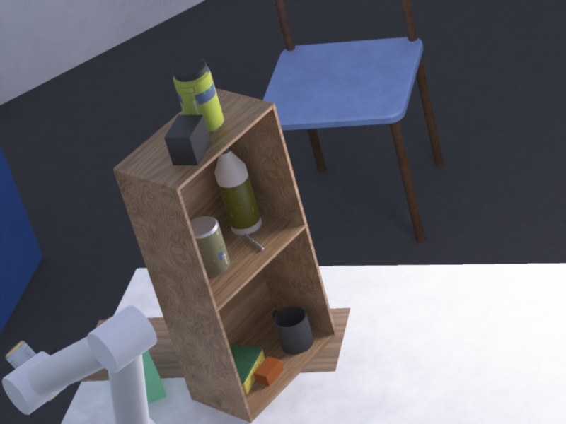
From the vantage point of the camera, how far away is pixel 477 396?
3822mm

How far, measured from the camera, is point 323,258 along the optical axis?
17.859 feet

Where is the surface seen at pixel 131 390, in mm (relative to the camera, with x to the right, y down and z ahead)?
(-285, 337, 3461)

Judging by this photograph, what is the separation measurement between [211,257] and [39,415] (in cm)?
154.3

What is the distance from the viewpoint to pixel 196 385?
13.010 feet

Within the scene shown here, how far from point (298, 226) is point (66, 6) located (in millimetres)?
2904

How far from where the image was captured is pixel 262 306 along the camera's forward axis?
4133 mm

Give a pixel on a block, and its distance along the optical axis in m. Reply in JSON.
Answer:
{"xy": [187, 140], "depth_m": 3.567}

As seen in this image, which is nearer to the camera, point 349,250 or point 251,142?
point 251,142

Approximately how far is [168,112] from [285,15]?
3.129ft

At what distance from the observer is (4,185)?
18.173 feet

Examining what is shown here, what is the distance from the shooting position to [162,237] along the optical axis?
3689 mm

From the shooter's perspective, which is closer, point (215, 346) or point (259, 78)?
point (215, 346)

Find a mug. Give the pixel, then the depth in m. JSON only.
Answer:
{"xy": [293, 330], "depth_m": 4.007}

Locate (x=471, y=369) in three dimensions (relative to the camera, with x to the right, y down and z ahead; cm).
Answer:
(40.0, 33.4, 389.3)

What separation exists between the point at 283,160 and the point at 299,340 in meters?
0.452

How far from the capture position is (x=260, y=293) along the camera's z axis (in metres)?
4.118

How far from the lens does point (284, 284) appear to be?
4.081 m
